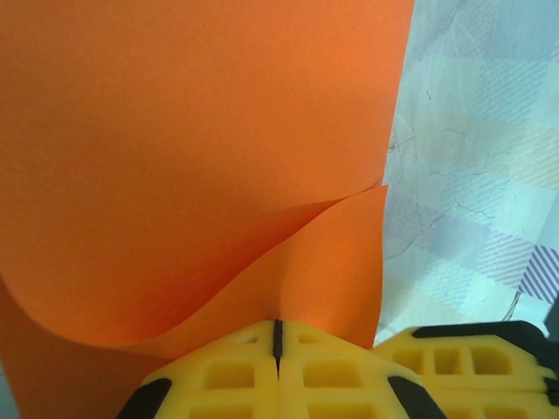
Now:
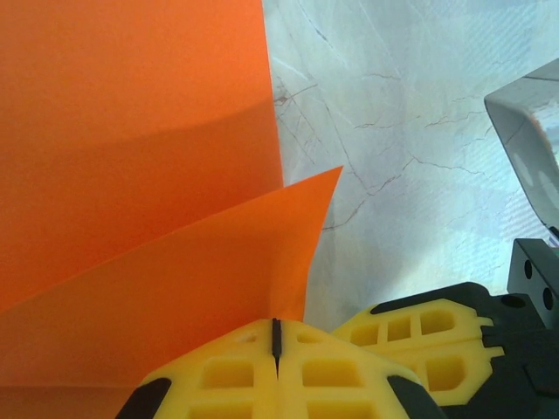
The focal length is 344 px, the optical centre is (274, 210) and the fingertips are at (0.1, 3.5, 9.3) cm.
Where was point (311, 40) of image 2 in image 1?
[421, 99]
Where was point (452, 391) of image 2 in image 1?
out of view
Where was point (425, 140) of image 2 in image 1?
[467, 186]
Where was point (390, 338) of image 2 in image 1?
[439, 370]
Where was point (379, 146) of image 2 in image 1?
[438, 190]
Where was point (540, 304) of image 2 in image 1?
out of view
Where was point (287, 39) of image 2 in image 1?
[408, 98]
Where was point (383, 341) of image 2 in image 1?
[430, 372]
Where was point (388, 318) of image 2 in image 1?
[433, 345]
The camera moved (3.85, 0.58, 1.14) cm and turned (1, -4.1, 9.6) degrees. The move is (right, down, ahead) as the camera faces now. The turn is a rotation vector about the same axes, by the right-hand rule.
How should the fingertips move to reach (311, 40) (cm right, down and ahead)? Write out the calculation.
In image 1: (421, 99)
Lens distortion: small
Corrected for the turn = (421, 99) rotated by (-1, 4.1, -9.6) degrees = (429, 77)
Disparity in x = 429 - 311 = 118 px
Pixels from centre = 429 - 274 = 155 px
Depth = (focal length · move right - pixels from centre · move ahead) / disparity = (344 · 3.85 - 155 · 1.14) / 118 = (1324.4 - 176.7) / 118 = 1147.7 / 118 = 9.7 cm
Right of the camera = (x - centre x) · depth / focal length = (311 - 274) · 9.7 / 344 = 1.0 cm
Down from the camera = (y - centre y) · depth / focal length = (40 - 210) · 9.7 / 344 = -4.8 cm
Offset = (right, down, depth) - fingertips = (1.0, -4.8, 9.7) - (0.1, 3.5, 9.3) = (0.9, -8.3, 0.4) cm
Would closing now pinch that exact spot? no
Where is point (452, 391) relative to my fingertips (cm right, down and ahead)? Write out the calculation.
In image 1: out of view, so can't triangulate
Depth ≈ 8.2 cm
Right of the camera = (x - centre x) · depth / focal length = (452 - 274) · 8.2 / 344 = 4.2 cm
Down from the camera = (y - centre y) · depth / focal length = (391 - 210) · 8.2 / 344 = 4.3 cm
Offset = (right, down, depth) - fingertips = (4.2, 4.3, 8.2) - (0.1, 3.5, 9.3) = (4.1, 0.8, -1.1) cm
Would closing now pinch that exact spot? maybe
